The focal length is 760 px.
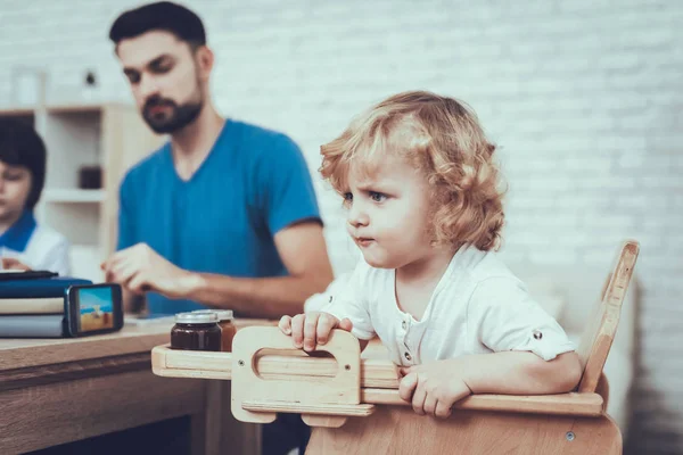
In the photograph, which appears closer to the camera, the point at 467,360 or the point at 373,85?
the point at 467,360

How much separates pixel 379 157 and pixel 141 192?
119cm

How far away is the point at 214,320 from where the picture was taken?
3.89 ft

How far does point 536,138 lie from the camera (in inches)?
144

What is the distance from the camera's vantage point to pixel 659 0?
344 cm

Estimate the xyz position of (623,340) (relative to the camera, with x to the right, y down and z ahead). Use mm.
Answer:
(1164, 468, 3154)

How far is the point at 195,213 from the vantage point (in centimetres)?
200

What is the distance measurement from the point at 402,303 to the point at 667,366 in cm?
270

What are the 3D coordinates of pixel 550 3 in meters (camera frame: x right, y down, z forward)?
(0.99, -1.07, 3.63)

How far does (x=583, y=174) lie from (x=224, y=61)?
2.11 metres

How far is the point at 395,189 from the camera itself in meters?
1.14

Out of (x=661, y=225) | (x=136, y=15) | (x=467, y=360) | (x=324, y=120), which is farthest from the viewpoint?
(x=324, y=120)

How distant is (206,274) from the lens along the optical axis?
5.71 ft

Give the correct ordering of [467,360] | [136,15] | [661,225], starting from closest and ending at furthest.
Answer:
1. [467,360]
2. [136,15]
3. [661,225]

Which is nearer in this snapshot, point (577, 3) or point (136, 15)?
point (136, 15)

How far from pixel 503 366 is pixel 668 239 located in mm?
2753

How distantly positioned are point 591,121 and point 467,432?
285 centimetres

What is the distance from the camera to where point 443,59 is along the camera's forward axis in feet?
12.7

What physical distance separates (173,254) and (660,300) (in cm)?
240

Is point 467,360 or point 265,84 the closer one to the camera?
point 467,360

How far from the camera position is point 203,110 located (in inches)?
83.6

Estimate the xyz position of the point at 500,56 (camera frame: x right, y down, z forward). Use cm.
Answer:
(78, -84, 374)

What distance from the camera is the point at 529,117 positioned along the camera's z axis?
3.69 metres
